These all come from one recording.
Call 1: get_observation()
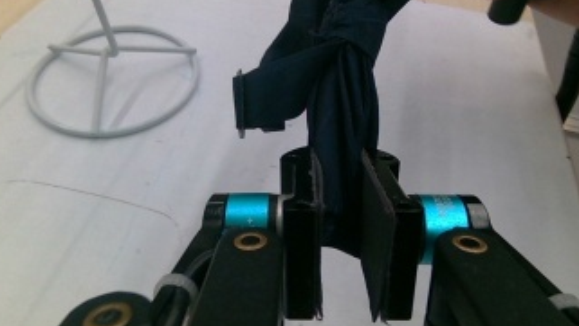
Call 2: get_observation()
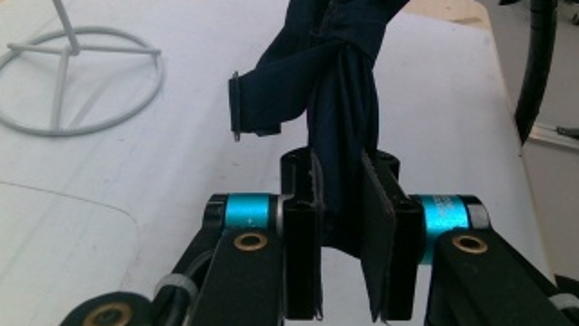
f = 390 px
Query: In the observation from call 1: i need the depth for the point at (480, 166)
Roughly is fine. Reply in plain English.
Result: It's about 30 centimetres away.
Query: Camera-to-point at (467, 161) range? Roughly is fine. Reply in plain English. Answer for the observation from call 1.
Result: Its depth is about 30 centimetres.
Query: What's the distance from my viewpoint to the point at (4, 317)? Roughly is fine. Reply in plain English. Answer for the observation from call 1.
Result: About 22 centimetres from the camera.
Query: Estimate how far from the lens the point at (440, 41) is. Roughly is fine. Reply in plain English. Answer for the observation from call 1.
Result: The depth is 39 centimetres.
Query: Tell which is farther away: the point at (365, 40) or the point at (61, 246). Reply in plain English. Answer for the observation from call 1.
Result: It's the point at (61, 246).
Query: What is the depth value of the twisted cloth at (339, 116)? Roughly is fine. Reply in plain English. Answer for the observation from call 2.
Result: It's 9 centimetres away.
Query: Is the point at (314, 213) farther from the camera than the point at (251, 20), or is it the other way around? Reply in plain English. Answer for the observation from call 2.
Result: Looks like the point at (251, 20).
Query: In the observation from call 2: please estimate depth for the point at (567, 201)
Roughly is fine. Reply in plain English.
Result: Maybe 106 centimetres.
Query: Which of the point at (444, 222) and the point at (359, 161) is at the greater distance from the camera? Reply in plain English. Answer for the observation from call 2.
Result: The point at (359, 161), by depth.
